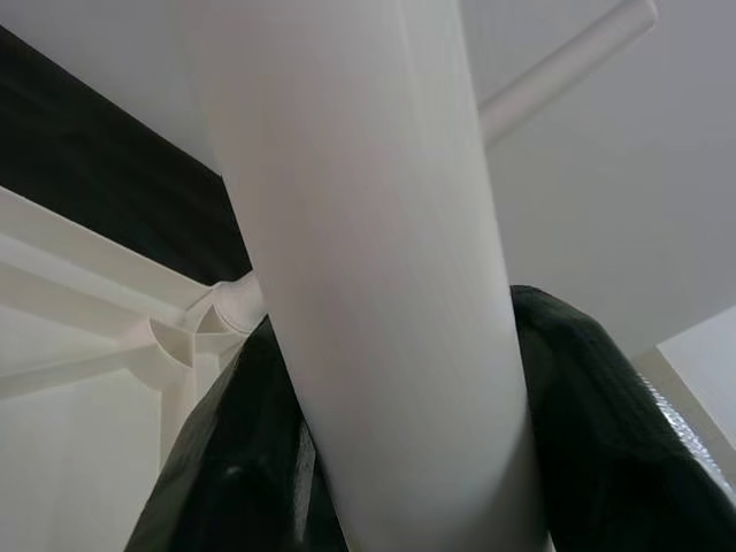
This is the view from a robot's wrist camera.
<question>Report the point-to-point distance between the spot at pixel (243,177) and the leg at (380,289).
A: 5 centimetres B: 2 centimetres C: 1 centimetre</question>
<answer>B</answer>
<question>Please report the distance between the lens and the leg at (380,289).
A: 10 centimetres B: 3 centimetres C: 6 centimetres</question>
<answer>C</answer>
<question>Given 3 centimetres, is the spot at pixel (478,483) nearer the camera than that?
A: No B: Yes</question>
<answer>A</answer>
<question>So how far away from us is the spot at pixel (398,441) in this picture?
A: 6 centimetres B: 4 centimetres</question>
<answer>A</answer>
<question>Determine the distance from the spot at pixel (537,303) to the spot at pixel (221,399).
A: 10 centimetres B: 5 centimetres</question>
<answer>B</answer>
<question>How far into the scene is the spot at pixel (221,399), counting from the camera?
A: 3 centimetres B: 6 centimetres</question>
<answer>B</answer>
